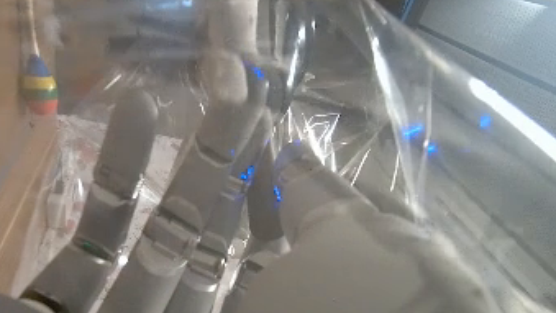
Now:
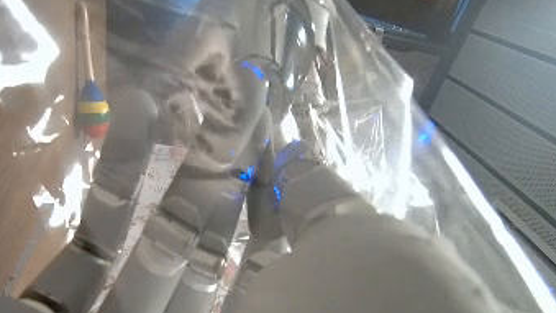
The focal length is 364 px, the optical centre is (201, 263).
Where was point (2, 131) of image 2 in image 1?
out of view
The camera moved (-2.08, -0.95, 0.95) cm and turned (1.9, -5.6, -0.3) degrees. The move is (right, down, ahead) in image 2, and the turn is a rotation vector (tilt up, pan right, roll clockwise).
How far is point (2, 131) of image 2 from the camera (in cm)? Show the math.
In image 1: out of view, so can't triangulate
Depth by eye: about 38.8 cm
